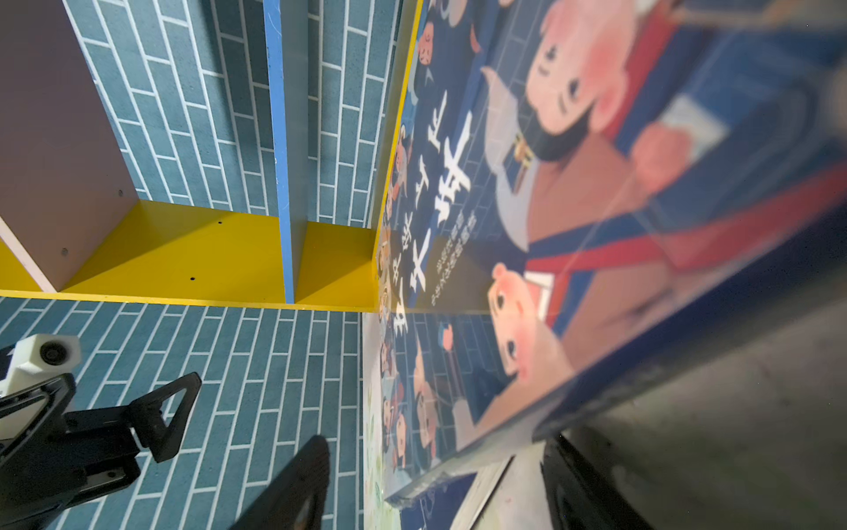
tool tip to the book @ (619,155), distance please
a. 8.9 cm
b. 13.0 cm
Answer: a
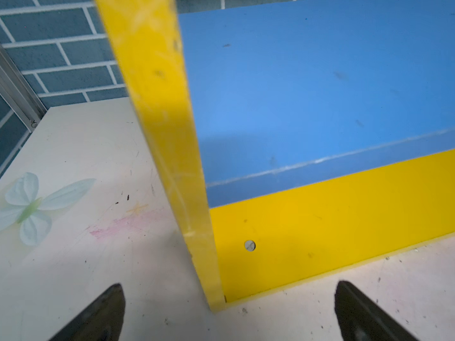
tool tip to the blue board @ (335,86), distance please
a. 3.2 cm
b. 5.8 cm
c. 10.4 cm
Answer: c
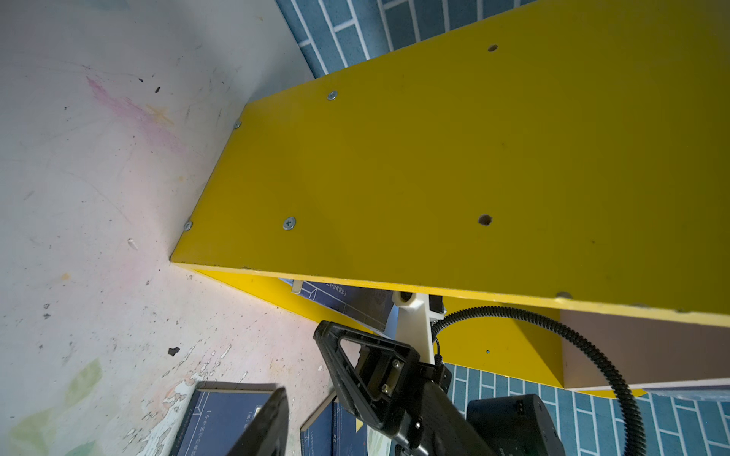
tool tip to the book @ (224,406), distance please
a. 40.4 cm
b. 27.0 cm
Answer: b
